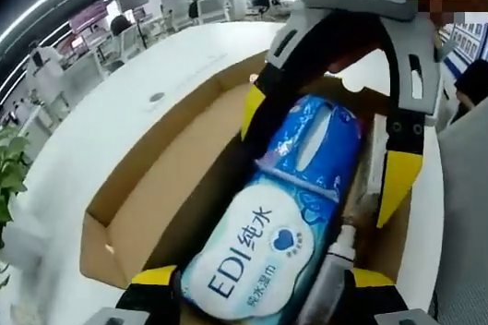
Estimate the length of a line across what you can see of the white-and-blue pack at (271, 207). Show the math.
Real size ~ 7.9 cm
Edges: (242, 189), (324, 241)
Size in the image = sqrt((324 - 242)**2 + (241 - 189)**2) = 97 px
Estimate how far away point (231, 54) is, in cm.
45.7
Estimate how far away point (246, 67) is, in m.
0.25
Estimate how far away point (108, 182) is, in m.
0.20
